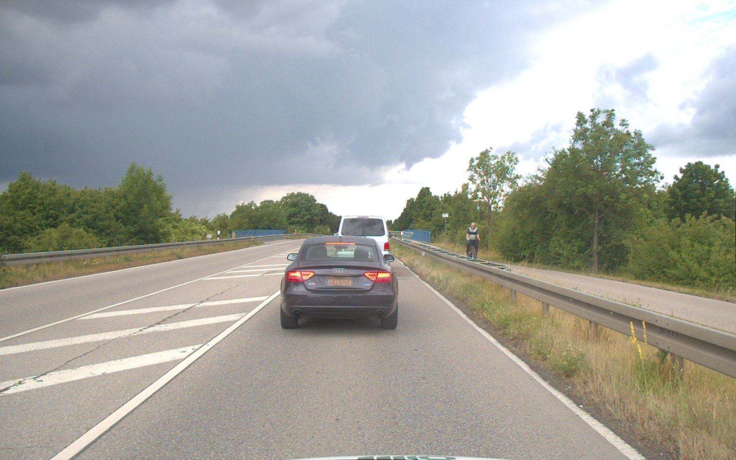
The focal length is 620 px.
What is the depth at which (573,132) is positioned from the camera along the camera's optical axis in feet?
75.9

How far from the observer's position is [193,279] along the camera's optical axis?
1885 centimetres

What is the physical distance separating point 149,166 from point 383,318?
3178 cm

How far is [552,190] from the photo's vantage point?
26020mm

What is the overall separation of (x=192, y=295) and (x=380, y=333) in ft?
21.7

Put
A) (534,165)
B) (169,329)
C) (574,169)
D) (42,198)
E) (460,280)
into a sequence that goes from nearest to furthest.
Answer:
(169,329) → (460,280) → (574,169) → (534,165) → (42,198)

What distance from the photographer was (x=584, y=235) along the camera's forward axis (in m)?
24.7

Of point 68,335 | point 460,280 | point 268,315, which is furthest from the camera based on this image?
point 460,280

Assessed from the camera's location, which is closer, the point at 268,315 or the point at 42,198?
the point at 268,315

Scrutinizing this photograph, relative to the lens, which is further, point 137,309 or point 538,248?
point 538,248

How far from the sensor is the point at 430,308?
12.2m

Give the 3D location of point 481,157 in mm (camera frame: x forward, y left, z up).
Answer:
(38162, -6634, 4024)

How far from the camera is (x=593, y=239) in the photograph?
2452cm

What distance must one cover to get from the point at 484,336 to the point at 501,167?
29.8 metres

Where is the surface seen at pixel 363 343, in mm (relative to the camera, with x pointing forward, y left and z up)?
(8407, 141, -1521)

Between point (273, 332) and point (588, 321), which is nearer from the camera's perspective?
point (588, 321)

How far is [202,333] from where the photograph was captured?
9.05 m

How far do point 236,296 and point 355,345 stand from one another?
644cm

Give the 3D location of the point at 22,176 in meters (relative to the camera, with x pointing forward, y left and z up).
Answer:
(34.86, 19.79, 2.65)

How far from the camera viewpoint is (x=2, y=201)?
33794 mm

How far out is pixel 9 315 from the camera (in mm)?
10788

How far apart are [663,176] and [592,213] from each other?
10.2ft

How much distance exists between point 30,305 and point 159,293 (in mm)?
2864
